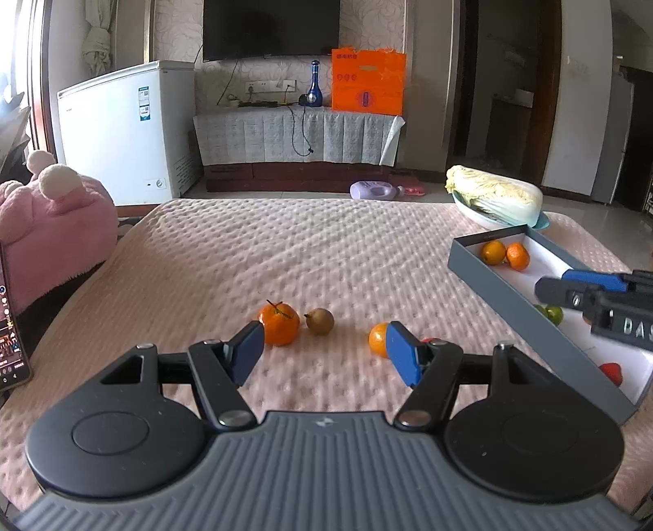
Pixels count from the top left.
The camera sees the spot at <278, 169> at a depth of 175 centimetres.
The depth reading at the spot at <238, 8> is 144 centimetres.
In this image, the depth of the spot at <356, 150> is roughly 169 centimetres.
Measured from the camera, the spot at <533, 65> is 246 centimetres away.
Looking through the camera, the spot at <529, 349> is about 25 centimetres away.
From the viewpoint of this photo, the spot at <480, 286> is 32 centimetres away.
